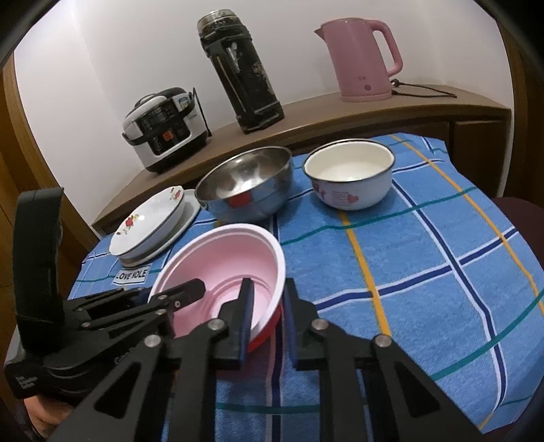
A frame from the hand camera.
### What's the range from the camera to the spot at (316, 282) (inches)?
6.6 in

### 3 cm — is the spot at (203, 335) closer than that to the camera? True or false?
false

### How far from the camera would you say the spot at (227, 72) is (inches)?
13.1 in

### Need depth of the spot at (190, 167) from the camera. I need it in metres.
0.412 m

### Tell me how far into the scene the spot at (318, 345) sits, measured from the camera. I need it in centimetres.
7.0 cm

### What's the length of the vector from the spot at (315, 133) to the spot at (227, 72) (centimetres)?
22.6 cm

